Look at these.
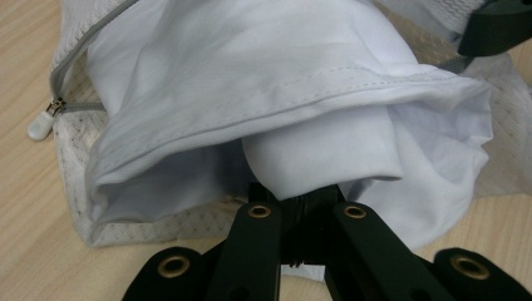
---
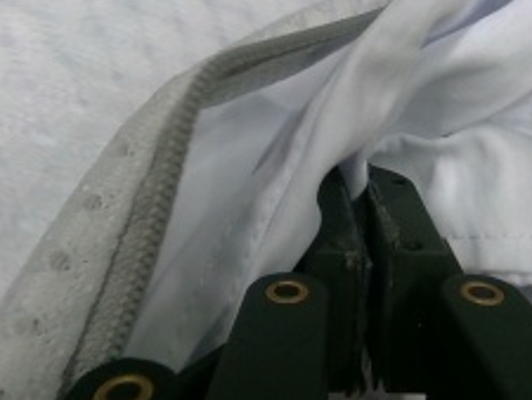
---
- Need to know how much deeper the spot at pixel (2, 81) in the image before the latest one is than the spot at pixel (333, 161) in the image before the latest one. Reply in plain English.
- The difference in camera distance, the spot at pixel (2, 81) in the image before the latest one minus the spot at pixel (333, 161) in the image before the latest one, is 10.8 cm.
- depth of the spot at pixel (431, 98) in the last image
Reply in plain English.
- Relative to the camera, the spot at pixel (431, 98) in the last image sits at a depth of 11.1 cm.
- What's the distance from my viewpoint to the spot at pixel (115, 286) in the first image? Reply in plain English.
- Looking through the camera, the spot at pixel (115, 286) in the first image is about 13.7 cm away.
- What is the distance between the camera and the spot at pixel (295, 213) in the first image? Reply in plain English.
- The spot at pixel (295, 213) in the first image has a depth from the camera of 7.8 cm.
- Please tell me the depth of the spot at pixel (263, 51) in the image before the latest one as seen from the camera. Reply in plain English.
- The spot at pixel (263, 51) in the image before the latest one sits 7.2 cm from the camera.
